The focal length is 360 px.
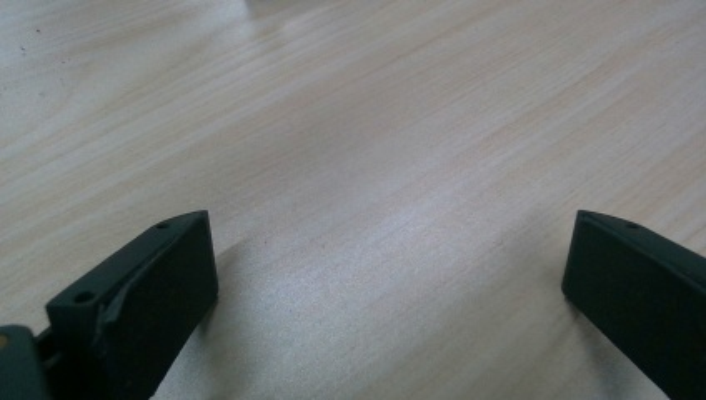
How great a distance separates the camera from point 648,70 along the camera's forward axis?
0.140 metres

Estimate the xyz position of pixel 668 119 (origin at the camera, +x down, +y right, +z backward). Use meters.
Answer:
(-0.029, 0.114, -0.129)

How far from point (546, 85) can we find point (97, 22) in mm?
184

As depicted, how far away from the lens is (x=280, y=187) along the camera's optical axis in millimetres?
117

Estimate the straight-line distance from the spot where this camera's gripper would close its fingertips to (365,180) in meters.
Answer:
0.016

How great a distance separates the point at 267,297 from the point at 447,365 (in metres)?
0.052

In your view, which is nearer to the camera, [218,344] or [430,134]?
[218,344]

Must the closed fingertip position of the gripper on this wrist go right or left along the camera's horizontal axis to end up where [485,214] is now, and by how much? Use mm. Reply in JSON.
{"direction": "right", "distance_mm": 32}

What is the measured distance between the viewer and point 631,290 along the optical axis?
6.9 centimetres

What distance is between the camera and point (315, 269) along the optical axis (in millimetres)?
105

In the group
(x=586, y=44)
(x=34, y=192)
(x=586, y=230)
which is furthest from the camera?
(x=586, y=44)

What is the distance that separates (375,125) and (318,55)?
0.041 metres

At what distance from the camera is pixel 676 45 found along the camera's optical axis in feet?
0.472

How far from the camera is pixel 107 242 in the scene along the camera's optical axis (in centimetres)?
10.9

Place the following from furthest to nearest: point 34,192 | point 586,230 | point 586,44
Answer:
point 586,44, point 34,192, point 586,230

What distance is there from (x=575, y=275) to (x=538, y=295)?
0.064 feet

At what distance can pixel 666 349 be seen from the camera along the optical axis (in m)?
0.064

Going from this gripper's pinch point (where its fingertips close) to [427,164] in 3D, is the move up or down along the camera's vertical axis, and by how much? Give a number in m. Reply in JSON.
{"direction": "up", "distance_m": 0.020}

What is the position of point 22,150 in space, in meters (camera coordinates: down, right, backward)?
(-0.017, -0.114, -0.124)

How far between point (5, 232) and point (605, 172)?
0.630 feet

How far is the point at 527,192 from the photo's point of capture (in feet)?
0.382

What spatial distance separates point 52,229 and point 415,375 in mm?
116

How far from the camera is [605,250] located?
0.244 feet

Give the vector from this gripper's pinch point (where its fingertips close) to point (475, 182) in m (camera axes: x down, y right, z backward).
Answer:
(-0.013, 0.030, -0.004)

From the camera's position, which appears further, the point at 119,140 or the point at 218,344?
the point at 119,140

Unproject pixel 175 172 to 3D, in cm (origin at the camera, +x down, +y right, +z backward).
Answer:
(-0.9, -5.9, -12.0)
